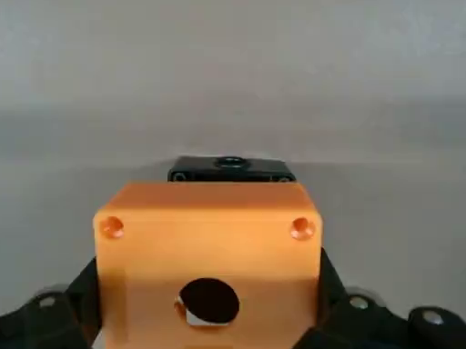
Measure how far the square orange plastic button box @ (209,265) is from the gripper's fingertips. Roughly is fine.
4 cm
